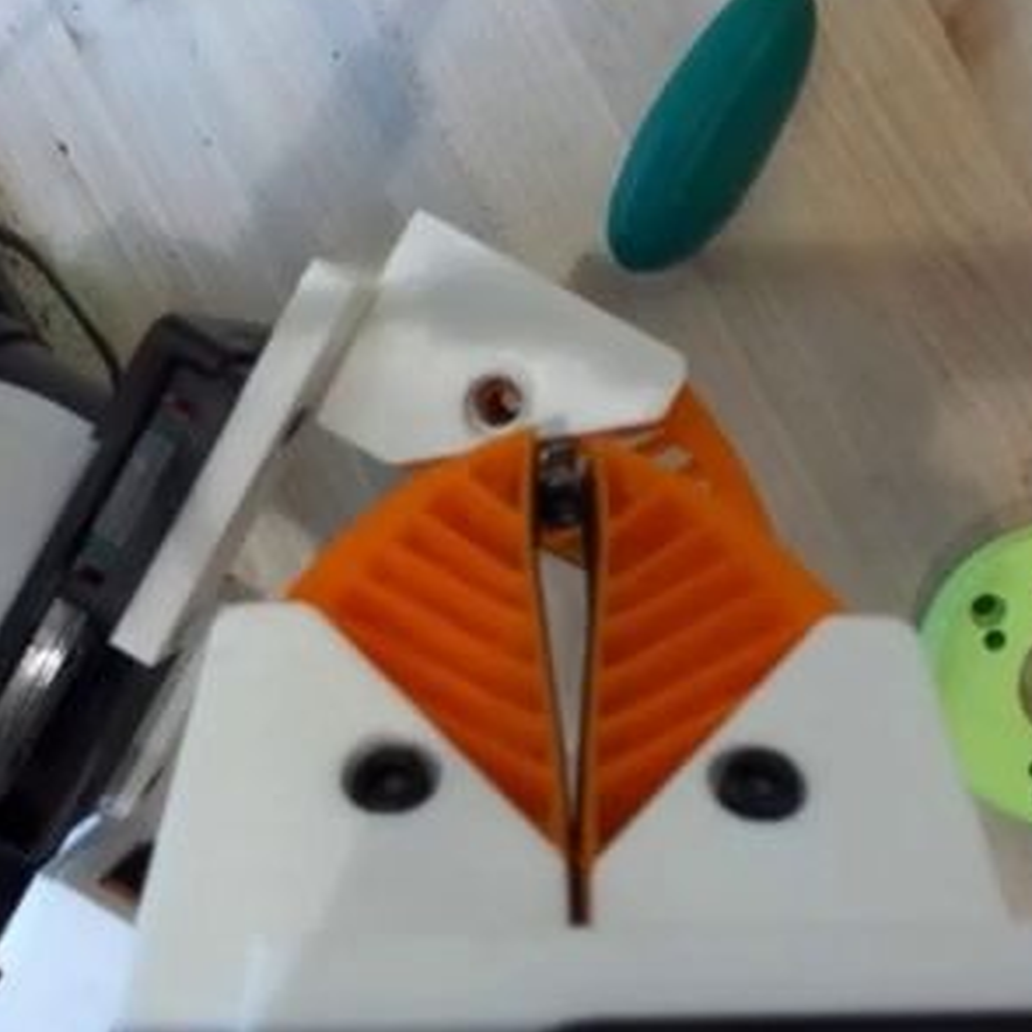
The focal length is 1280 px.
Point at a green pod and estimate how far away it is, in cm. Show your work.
Position in the image: (718, 117)
Opposite edges: (659, 94), (767, 152)
Apparent size = sqrt((767 - 659)**2 + (152 - 94)**2) = 123 px
True size ~ 3.3 cm
Distance from the camera = focal length * true size / apparent size = 1280 * 3.3 / 123 = 34.3 cm
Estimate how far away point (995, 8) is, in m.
0.356
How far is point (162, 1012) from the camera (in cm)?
9.7
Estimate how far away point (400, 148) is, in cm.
39.0
